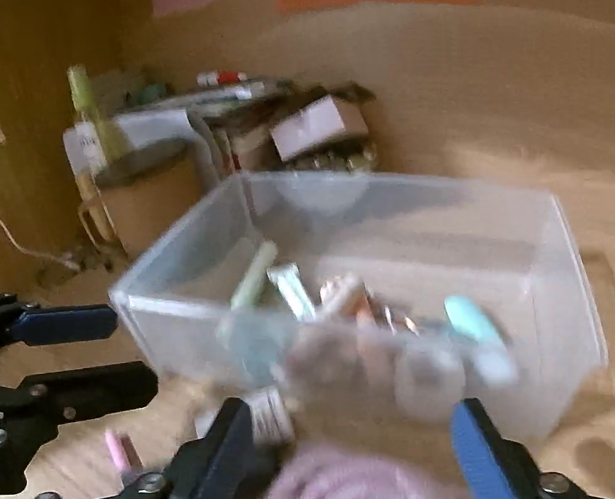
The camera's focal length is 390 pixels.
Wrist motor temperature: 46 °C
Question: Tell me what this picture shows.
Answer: A clear plastic bin holding several small items sits in front of a brown mug and a pile of clutter, with black and blue gripper parts in the foreground.

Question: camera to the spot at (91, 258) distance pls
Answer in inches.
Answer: 16.2 inches

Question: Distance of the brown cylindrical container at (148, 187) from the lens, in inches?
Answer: 11.5 inches

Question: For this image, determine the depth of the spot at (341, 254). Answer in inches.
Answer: 13.2 inches

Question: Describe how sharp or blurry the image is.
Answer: Blurry and soft

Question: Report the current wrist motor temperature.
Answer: 46 °C

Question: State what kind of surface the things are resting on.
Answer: They are resting on a light brown, wood-like surface.

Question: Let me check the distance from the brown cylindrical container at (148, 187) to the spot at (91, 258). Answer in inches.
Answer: 7.2 inches

